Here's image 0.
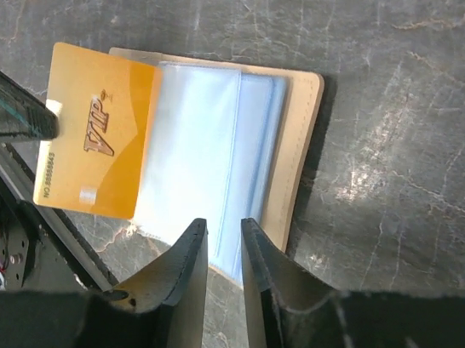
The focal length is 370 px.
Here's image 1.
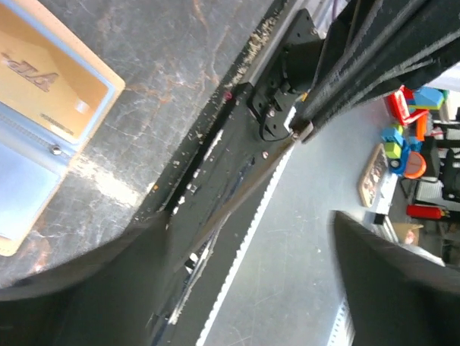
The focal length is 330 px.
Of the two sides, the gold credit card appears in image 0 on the left.
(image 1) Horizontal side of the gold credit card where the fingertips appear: right
